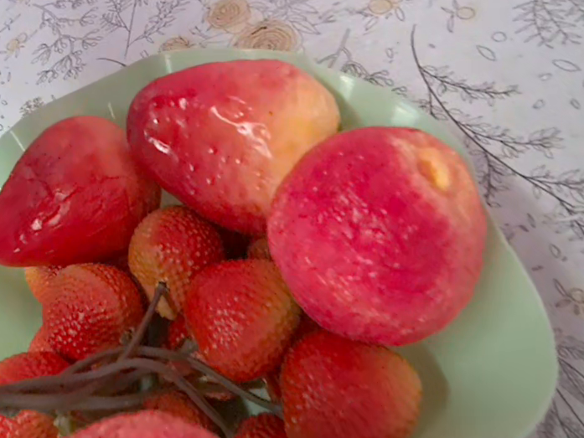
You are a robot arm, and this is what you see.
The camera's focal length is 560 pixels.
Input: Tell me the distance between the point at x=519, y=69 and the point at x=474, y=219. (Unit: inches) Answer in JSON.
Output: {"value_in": 6.4}
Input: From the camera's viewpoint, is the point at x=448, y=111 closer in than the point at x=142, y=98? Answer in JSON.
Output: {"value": false}
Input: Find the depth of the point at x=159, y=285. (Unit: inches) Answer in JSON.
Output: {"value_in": 7.4}
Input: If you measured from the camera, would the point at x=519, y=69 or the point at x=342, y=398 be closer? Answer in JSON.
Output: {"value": "point at x=342, y=398"}
